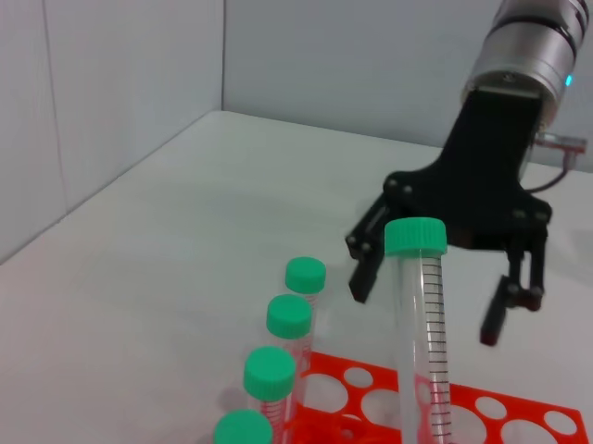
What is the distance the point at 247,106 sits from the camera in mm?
835

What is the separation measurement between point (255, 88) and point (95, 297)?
471mm

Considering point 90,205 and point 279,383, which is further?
point 90,205

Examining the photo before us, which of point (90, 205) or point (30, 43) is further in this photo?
point (90, 205)

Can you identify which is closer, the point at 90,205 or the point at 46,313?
the point at 46,313

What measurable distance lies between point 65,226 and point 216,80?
36.5cm

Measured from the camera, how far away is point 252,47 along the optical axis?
791 mm

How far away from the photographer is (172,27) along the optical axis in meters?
0.641

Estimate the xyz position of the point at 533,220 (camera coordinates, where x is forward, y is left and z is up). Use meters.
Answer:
(0.300, -0.128, 0.002)

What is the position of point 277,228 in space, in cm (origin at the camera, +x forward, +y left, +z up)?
(55.2, 1.3, -0.4)

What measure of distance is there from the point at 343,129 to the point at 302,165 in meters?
0.151

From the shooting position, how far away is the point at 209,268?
1.583ft

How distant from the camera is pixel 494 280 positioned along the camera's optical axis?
20.26 inches

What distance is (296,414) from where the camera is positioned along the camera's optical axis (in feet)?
0.962

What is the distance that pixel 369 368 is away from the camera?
1.069 feet

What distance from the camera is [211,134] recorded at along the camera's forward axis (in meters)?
0.749

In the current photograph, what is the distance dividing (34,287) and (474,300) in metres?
0.357

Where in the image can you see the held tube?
[422, 314]
